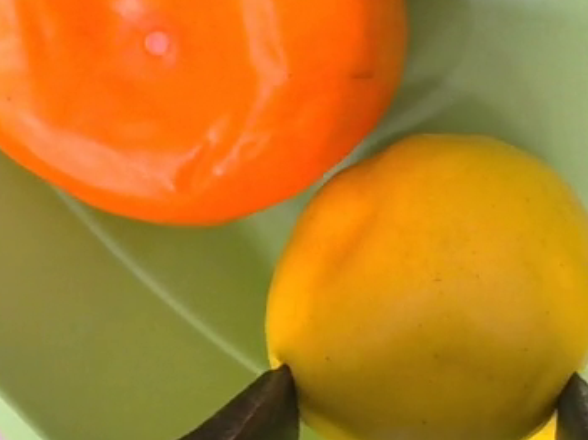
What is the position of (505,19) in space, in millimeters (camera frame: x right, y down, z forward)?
(47, -45, 158)

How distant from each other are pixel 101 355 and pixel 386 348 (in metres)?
0.063

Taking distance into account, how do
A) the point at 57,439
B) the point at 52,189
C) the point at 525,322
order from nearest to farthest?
1. the point at 525,322
2. the point at 57,439
3. the point at 52,189

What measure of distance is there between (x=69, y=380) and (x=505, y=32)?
11.6 centimetres

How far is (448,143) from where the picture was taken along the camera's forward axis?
0.475 ft

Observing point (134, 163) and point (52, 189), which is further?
point (52, 189)

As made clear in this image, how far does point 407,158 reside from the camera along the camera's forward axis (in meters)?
0.142

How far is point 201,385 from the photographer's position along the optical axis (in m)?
0.172

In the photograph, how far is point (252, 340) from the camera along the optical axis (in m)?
0.185

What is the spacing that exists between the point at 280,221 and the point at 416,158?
61mm

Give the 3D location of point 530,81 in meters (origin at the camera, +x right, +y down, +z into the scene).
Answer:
(0.054, -0.032, 0.160)

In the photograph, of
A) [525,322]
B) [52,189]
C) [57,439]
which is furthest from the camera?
[52,189]

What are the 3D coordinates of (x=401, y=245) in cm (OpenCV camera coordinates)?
(1.9, 0.4, 13.0)

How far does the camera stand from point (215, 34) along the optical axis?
12.7cm

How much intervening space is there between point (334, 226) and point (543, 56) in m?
0.063

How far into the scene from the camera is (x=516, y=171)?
0.137m

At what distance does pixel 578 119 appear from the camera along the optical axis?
15.9cm

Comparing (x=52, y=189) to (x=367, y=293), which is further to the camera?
(x=52, y=189)

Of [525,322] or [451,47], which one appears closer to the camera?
[525,322]

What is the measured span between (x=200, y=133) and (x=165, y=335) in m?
0.055

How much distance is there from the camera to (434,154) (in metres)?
0.141

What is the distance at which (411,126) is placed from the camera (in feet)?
0.574
